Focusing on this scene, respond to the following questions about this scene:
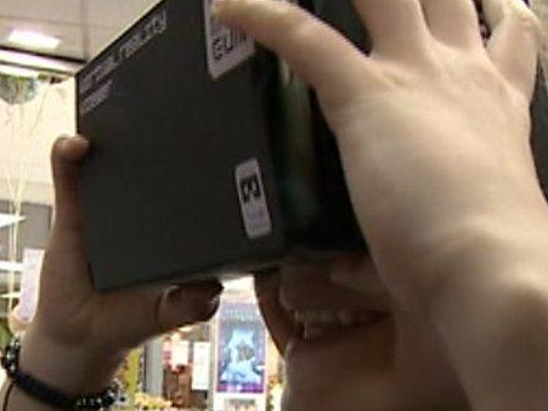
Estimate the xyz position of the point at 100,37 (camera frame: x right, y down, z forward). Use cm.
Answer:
(-68, -66, 415)

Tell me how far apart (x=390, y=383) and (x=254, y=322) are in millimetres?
2736

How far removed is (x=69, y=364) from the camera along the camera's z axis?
3.20ft

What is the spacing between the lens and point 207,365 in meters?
3.39

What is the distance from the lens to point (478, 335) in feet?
1.29

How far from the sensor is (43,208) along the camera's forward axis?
783cm

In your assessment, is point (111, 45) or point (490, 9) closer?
point (490, 9)

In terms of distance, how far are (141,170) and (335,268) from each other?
182 millimetres

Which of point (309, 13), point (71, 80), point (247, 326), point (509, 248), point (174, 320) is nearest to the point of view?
point (509, 248)

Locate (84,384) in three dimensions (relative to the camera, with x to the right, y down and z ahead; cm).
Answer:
(-18, 17, 98)

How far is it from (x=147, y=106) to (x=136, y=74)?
2 cm

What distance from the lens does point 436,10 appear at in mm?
475

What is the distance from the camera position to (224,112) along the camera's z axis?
552mm

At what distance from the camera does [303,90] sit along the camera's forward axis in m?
0.50

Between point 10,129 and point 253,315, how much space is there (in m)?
3.28

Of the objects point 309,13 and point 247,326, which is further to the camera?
point 247,326

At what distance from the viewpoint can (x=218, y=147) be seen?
0.56 meters

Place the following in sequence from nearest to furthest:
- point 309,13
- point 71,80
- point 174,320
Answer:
1. point 309,13
2. point 174,320
3. point 71,80

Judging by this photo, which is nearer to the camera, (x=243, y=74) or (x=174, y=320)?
(x=243, y=74)

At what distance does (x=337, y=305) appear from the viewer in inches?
26.8

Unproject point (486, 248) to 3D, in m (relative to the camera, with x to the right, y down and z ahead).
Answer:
(0.08, 0.02, 0.40)

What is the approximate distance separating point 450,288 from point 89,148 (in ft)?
1.48

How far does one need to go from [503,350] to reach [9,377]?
725mm
